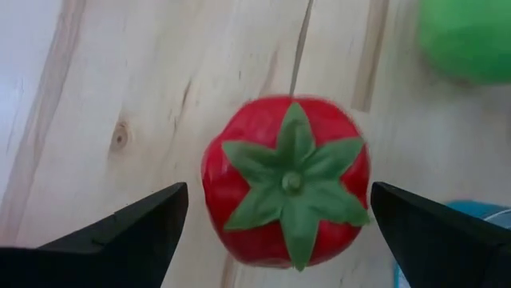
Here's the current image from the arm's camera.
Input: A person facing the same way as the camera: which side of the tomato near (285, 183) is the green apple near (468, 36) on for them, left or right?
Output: right
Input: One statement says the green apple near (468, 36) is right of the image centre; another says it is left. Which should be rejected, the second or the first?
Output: the second
